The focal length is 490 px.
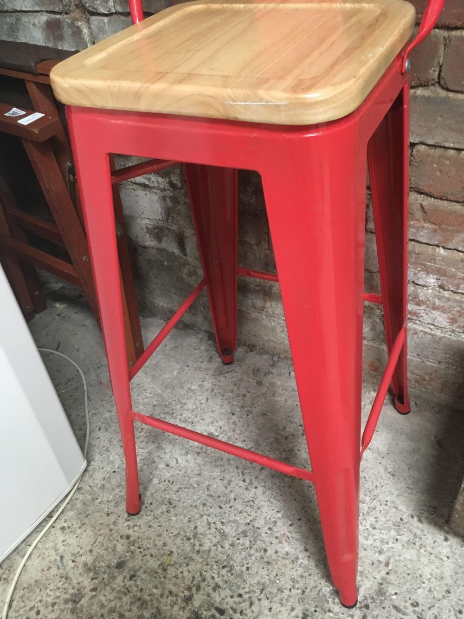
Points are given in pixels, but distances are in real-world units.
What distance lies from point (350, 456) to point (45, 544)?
2.35ft

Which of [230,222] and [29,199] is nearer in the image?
[230,222]

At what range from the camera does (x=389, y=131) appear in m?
0.78

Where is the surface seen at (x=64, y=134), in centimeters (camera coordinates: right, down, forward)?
(-38, -40, 112)

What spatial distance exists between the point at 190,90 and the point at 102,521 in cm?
91

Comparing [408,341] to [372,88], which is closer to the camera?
[372,88]

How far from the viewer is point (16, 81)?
3.90 feet

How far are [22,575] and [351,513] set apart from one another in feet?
2.25

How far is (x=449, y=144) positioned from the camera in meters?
0.84

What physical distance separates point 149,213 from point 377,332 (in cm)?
66

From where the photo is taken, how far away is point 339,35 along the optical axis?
59cm

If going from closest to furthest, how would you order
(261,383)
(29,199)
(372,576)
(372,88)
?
(372,88)
(372,576)
(261,383)
(29,199)

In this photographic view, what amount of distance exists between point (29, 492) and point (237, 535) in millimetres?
435

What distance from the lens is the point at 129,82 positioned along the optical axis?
1.74 ft

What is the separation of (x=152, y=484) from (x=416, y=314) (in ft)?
2.30

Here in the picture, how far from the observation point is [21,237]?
1.54m

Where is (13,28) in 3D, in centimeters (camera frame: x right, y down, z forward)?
(-53, -68, 119)

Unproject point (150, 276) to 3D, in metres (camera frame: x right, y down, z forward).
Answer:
(-0.24, -0.10, 1.47)

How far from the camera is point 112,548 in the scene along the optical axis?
3.30 feet

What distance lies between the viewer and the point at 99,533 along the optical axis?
1.04m

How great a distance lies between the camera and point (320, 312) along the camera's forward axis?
1.87ft

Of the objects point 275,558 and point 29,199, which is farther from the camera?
point 29,199

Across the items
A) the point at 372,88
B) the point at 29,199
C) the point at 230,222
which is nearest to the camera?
the point at 372,88
